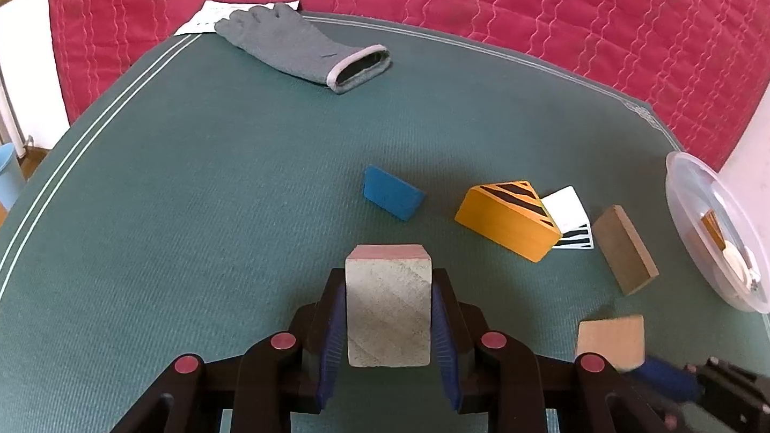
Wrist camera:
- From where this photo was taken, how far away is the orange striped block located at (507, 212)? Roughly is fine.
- about 0.17 m
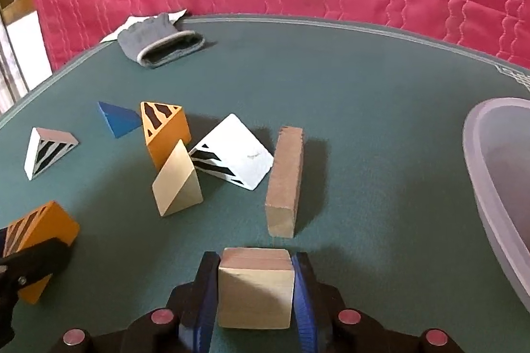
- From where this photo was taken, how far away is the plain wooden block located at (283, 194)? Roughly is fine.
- about 0.13 m
